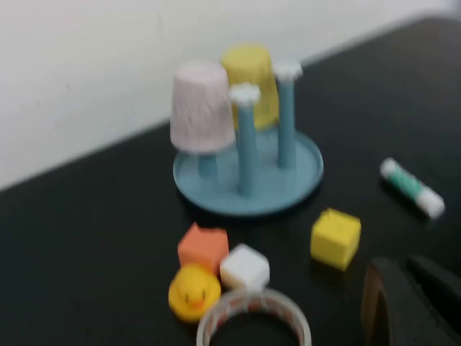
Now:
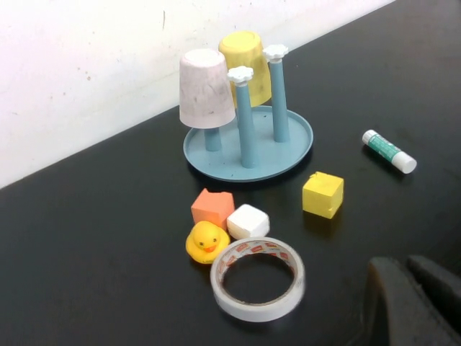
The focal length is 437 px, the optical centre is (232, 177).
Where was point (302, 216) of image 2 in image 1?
[309, 263]
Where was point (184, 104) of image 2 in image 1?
[177, 124]
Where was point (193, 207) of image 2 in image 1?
[180, 249]
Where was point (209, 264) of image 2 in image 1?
[196, 323]
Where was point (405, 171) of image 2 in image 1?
[431, 216]
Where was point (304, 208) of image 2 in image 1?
[312, 256]
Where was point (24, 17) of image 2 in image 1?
out of view
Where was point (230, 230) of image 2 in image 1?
[223, 279]
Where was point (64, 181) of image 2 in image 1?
[33, 203]
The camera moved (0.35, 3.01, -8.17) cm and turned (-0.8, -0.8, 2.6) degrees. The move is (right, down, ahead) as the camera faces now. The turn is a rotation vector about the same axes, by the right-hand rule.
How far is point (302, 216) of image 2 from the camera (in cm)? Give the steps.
Same point in image 1: (309, 263)
Lens distortion: small
With the camera's turn undone = (309, 263) rotated by (0.8, 0.8, -2.6) degrees = (319, 253)
Disparity in y = 253 - 216 = 37 px
Pixels from centre = 253 - 177 = 76 px
Depth = (focal length × move down - pixels from centre × move ahead) / disparity = (437 × 3.01 - 76 × (-8.17)) / 37 = (1315.37 - (-620.92)) / 37 = 1936.29 / 37 = 52.3 cm
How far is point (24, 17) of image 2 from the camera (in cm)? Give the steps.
Same point in image 1: out of view, so can't triangulate
Depth ≈ 57.8 cm
